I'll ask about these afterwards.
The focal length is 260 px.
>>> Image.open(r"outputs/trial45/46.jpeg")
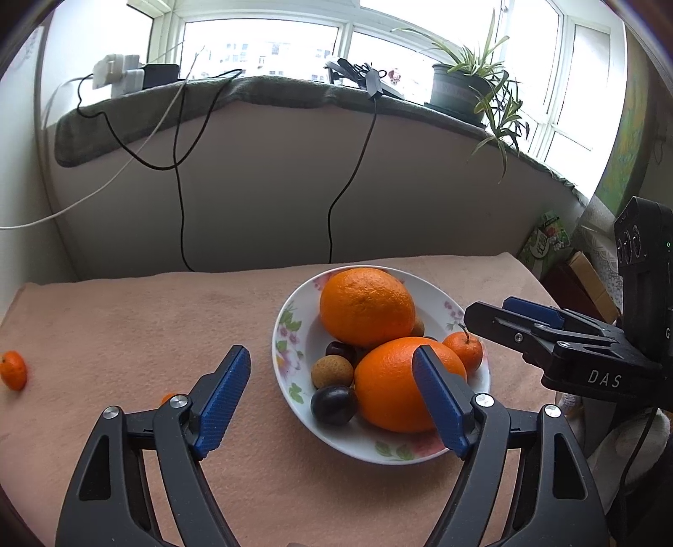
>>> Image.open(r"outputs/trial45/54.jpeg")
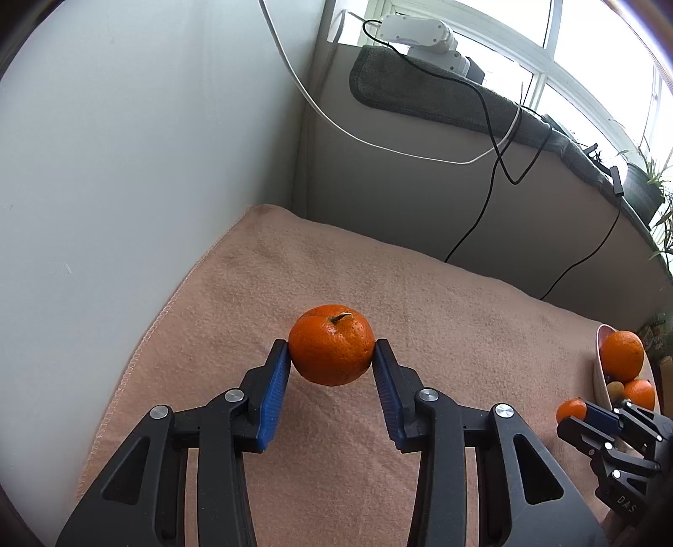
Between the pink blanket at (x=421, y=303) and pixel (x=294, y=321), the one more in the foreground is pixel (x=294, y=321).
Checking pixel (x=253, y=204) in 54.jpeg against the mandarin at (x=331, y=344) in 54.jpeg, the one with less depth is the mandarin at (x=331, y=344) in 54.jpeg.
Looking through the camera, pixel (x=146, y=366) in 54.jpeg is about 11.3cm away.
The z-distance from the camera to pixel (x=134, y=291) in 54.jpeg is 11.0cm.
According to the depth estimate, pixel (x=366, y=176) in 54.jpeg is 34.2cm from the camera.
